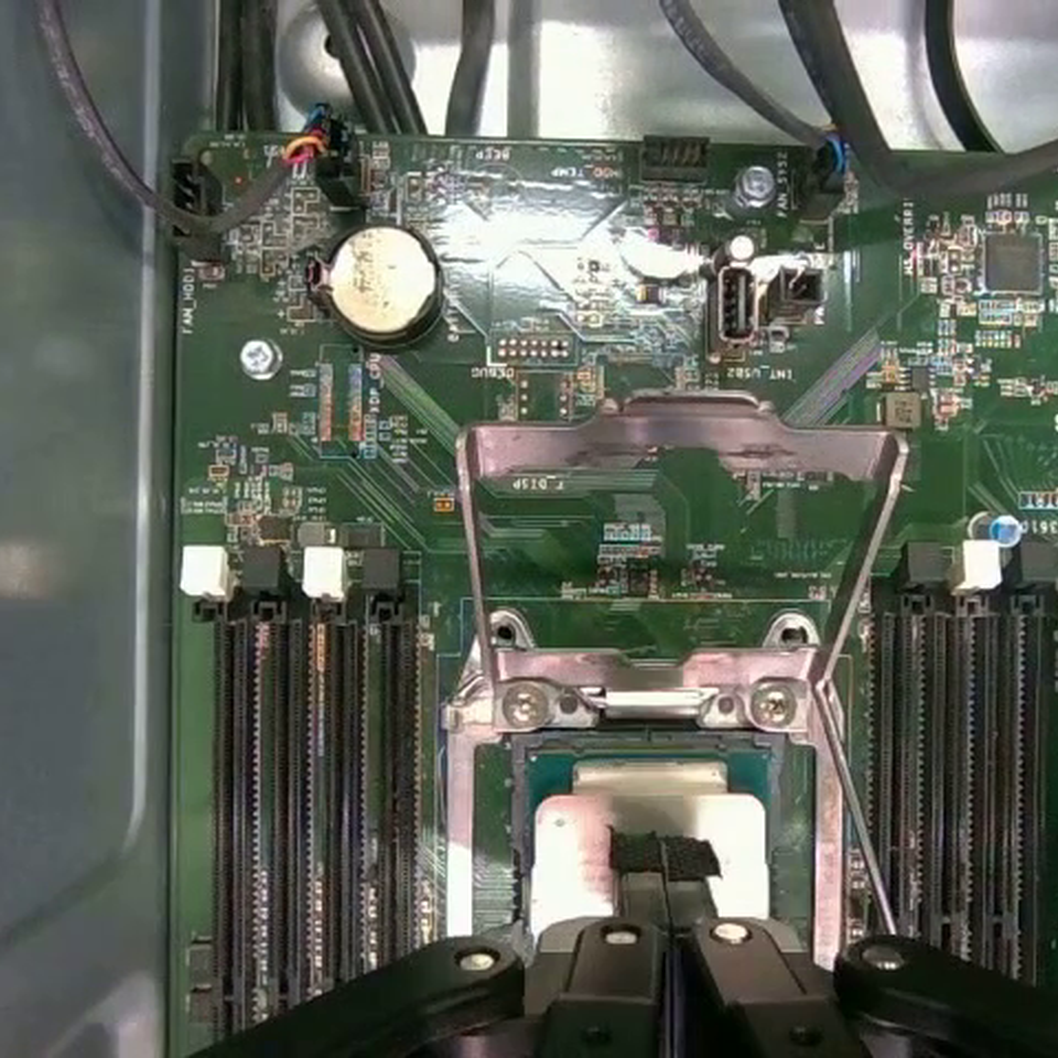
If you cut the photo in half but wanted to keep the thin socket lever, which half would you keep, left or right?
right
To stop the motherboard socket from being pushed sideways into the thin socket lever, which side of the motherboard socket should a stopper go on, left or right, as the camera sees it?
right
Split the photo with one vertical cut so the cpu and the round battery near 382,283 land in different parts: is the round battery near 382,283 in the right or left part?
left
Working up from the photo's lower edge, would the round battery near 382,283 be met later than the motherboard socket?
yes
